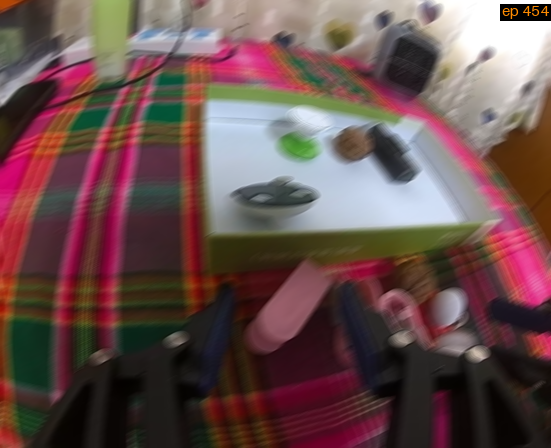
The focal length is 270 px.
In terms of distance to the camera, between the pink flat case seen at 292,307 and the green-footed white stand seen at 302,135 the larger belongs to the green-footed white stand.
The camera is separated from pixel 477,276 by 17.6 cm.
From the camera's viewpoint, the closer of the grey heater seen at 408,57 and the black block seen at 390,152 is the black block.
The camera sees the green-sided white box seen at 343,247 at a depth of 13.3 cm.
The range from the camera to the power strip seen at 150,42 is 27.4 cm.
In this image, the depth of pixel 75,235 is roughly 12.3 cm.
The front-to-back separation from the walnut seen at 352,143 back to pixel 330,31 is 25.9 cm.
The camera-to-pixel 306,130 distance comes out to 18.5 cm.
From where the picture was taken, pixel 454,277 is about 16.8 cm away.
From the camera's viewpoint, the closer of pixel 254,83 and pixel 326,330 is pixel 326,330.
